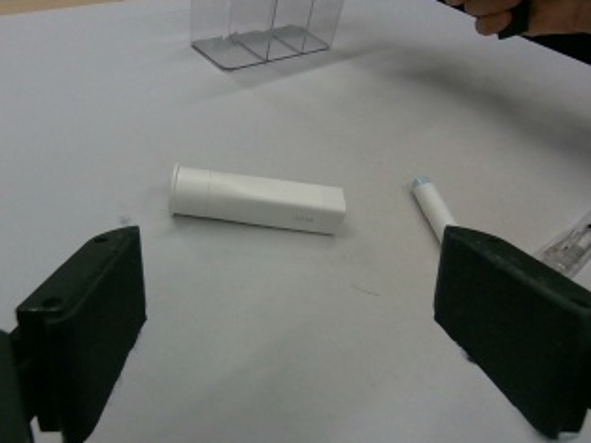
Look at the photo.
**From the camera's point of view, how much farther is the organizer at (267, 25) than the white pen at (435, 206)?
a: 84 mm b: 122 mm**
a: 84 mm

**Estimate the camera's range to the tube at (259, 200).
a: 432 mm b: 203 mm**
b: 203 mm

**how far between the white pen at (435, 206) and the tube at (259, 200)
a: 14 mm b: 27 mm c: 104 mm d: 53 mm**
c: 104 mm

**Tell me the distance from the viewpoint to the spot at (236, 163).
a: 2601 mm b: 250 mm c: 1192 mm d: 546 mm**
b: 250 mm

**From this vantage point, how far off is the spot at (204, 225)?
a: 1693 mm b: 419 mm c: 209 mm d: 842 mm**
c: 209 mm

